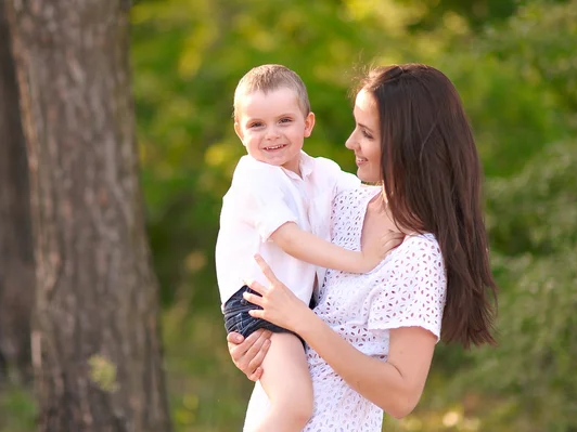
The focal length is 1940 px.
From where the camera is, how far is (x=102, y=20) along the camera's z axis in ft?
32.8

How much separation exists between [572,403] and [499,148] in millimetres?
3612

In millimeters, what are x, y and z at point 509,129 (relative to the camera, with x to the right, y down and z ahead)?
(1668, -656, 14639)

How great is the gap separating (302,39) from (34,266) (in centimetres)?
291

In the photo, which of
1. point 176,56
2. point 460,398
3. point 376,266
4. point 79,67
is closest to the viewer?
point 376,266

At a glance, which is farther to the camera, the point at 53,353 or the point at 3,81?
the point at 3,81

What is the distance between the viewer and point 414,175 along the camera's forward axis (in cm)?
493

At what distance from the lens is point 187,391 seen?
15.4 metres

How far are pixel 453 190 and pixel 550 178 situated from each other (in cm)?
664

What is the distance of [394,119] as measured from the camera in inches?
193

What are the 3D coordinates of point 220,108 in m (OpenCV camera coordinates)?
(-0.57, -0.91, 16.41)

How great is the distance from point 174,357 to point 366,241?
12.8 m

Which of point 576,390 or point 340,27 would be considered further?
point 340,27

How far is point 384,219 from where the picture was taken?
17.0 ft

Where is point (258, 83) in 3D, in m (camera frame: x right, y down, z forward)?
(-0.08, -0.37, 5.48)

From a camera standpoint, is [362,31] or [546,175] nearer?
[546,175]

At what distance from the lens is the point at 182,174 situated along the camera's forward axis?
16860mm

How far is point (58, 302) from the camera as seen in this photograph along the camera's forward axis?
10.2m

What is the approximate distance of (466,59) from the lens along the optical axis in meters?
13.2

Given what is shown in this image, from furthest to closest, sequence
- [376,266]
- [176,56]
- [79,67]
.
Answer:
[176,56] → [79,67] → [376,266]

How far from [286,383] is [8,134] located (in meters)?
11.1

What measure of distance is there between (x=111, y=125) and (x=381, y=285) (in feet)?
18.0

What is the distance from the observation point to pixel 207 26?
17313 mm
